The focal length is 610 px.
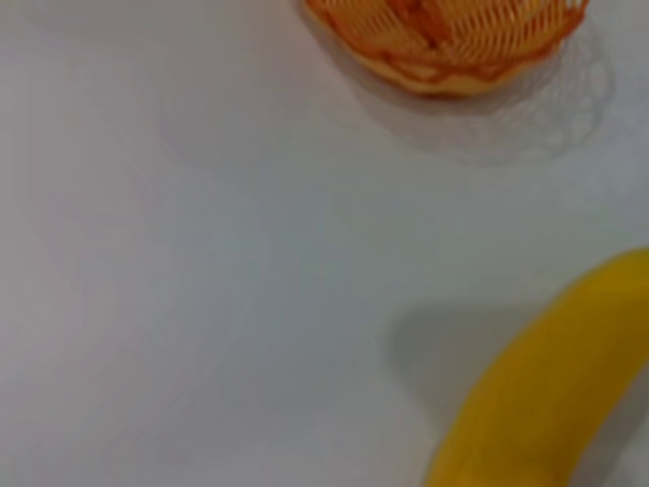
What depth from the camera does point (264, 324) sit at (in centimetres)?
23.3

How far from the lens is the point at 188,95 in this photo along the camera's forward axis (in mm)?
282

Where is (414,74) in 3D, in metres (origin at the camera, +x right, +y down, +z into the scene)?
(0.034, -0.069, 0.249)

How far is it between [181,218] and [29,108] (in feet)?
0.305

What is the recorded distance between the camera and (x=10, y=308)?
0.236 m

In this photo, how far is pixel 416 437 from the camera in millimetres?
214

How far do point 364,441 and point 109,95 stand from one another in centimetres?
18.9

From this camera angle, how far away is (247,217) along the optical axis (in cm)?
25.4

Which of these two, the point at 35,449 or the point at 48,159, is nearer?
the point at 35,449

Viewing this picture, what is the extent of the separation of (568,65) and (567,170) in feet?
0.192

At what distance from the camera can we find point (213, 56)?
0.292m

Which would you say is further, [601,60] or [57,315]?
[601,60]

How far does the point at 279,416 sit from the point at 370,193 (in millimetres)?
98

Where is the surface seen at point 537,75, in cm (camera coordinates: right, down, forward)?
(9.5, -7.8, 28.6)

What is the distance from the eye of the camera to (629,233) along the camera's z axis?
0.250 metres

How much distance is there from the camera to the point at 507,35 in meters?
0.279

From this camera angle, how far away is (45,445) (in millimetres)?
214

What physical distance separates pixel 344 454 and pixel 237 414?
40 mm

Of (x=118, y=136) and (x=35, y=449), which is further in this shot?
(x=118, y=136)

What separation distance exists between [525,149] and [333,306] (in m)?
0.111

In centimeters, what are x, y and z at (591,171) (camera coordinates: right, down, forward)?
(11.0, -3.1, 26.2)
